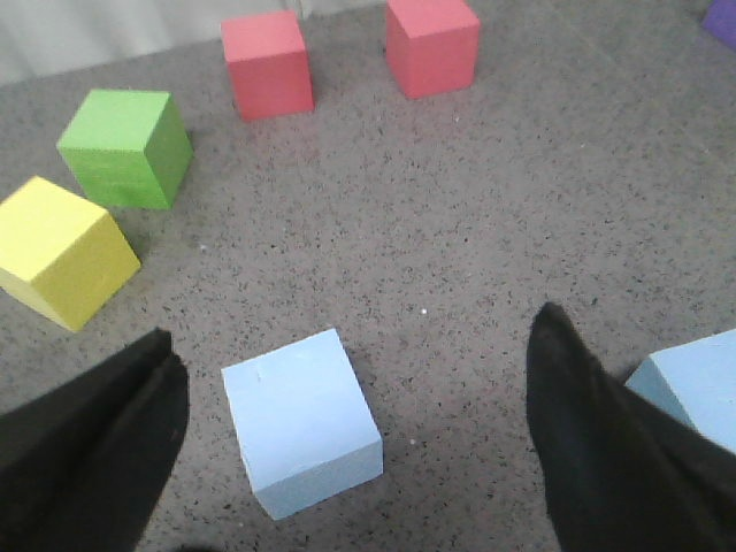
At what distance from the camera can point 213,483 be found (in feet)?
0.981

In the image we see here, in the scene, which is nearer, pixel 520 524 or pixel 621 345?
pixel 520 524

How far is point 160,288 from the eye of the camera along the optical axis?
373 millimetres

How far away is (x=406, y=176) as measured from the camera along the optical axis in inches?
16.79

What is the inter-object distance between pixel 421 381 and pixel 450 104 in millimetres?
250

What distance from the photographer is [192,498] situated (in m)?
0.295

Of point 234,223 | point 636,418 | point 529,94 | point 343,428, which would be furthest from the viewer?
point 529,94

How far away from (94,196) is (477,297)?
278mm

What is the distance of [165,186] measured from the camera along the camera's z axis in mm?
402

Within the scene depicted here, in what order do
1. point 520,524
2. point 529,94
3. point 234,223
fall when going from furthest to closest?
point 529,94 > point 234,223 > point 520,524

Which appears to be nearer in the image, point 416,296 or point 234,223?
point 416,296

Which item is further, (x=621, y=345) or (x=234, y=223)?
(x=234, y=223)

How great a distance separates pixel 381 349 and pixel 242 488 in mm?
108

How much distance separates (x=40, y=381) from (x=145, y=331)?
63 mm

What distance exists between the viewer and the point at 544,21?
0.546 meters

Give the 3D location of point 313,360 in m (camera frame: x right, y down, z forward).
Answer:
(-0.027, 0.054, 0.274)

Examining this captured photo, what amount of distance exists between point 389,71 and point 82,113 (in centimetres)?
25.2

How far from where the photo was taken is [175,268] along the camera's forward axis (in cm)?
38.2

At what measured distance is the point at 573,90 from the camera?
0.481 meters

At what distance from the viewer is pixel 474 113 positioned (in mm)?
467

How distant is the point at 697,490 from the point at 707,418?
218 mm

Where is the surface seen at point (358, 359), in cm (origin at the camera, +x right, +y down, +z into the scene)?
(-0.7, 6.5, 33.8)

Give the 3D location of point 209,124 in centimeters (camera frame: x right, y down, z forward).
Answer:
(-13.2, -10.4, 46.9)
